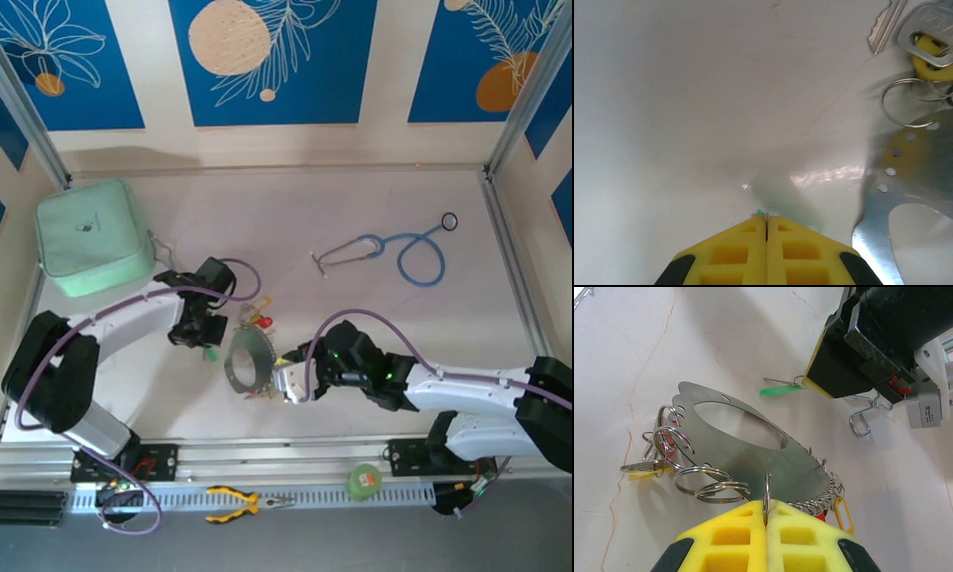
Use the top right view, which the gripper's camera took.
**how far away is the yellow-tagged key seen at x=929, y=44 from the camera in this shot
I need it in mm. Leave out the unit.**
95

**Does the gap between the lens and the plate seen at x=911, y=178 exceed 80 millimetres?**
Yes.

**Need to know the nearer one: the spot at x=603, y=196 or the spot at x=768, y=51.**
spot at x=768, y=51

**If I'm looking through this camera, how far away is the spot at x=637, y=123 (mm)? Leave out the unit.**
116

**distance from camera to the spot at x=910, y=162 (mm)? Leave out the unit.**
104

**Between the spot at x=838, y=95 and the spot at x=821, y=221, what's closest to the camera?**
spot at x=838, y=95

